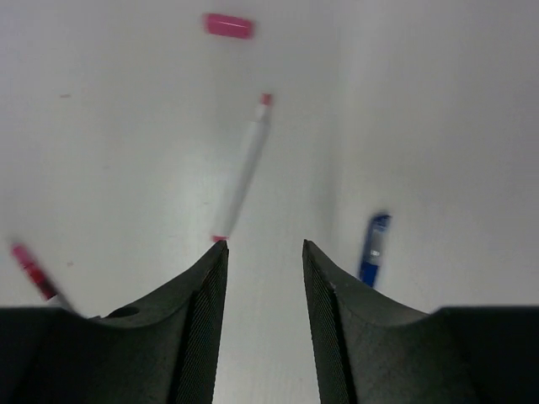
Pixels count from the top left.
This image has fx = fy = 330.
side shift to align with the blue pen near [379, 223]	Right 3.1 inches
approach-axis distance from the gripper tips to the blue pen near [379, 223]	2.2 inches
